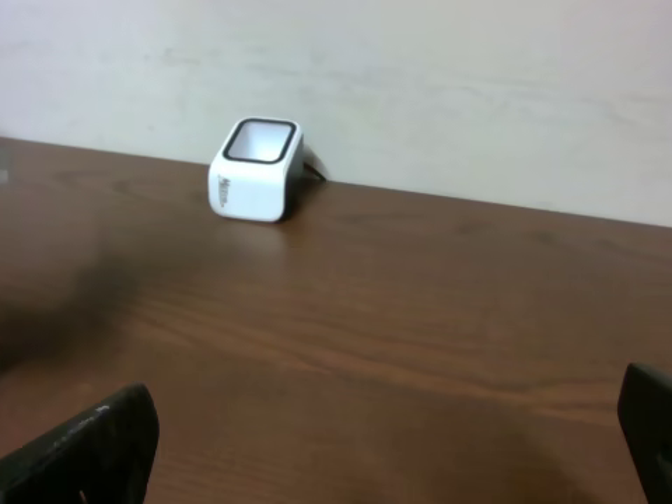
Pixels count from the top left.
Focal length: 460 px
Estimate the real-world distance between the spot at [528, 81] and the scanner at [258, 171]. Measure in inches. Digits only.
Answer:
12.7
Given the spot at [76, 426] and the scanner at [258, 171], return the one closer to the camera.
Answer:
spot at [76, 426]
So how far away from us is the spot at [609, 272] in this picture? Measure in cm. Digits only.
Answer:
44.5
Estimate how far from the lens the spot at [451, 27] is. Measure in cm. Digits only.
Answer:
50.0
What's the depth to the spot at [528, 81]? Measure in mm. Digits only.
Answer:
503
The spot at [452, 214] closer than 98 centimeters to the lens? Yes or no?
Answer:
Yes.
